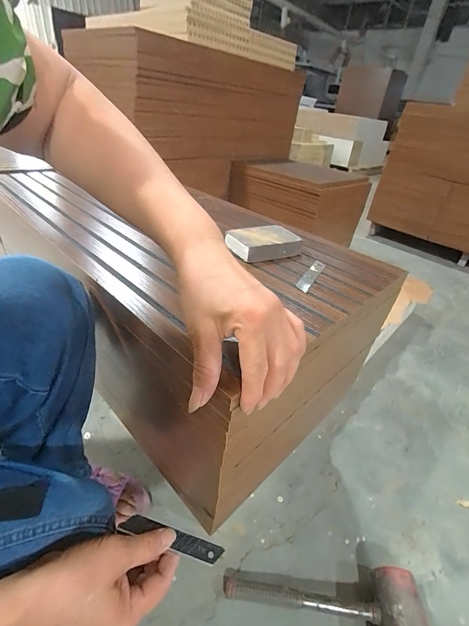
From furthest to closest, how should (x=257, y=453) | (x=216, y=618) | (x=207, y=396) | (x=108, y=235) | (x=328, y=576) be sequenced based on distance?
(x=108, y=235), (x=328, y=576), (x=216, y=618), (x=257, y=453), (x=207, y=396)

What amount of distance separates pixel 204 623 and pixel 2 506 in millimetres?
346

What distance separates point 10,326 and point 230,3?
264.0 cm

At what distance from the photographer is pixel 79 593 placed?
0.218m

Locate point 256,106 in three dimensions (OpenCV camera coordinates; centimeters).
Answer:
(8.0, -71.9, 109.2)

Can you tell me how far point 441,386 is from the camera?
0.871 meters

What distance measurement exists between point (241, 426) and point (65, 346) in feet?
0.665

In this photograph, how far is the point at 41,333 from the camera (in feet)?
0.992

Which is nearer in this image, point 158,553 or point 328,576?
point 158,553

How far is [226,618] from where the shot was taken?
422 mm

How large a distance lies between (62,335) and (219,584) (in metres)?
0.446

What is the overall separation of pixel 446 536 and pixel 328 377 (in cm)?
44.0

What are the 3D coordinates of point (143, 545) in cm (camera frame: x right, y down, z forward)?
(-7.9, 20.2, 25.7)

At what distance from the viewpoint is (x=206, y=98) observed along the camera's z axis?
0.959 m

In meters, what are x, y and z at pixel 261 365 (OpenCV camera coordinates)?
(0.020, 0.038, 0.218)

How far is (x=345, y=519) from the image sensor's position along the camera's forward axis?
21.65 inches

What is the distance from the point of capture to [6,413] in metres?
0.329

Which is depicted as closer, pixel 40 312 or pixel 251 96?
pixel 40 312

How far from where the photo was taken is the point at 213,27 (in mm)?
1849

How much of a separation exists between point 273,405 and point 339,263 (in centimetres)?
25.4

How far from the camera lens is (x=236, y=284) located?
22.2 cm

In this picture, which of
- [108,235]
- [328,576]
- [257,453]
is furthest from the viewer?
[108,235]

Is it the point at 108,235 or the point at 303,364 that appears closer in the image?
the point at 303,364
